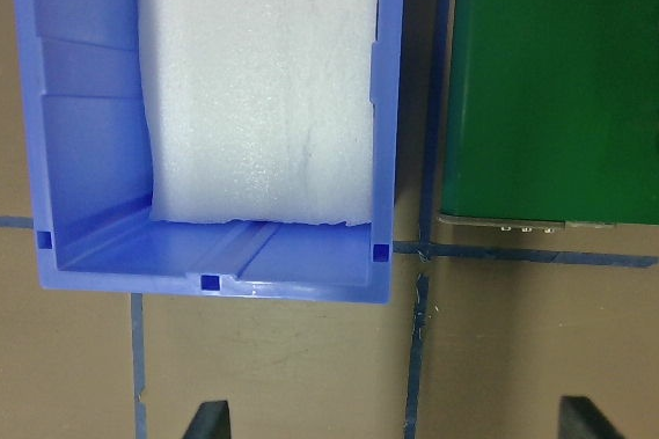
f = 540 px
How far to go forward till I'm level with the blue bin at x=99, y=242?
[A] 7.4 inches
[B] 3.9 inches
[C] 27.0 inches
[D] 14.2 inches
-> [A]
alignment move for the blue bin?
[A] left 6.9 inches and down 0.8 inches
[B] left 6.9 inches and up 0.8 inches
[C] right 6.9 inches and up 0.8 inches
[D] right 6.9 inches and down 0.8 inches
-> [B]
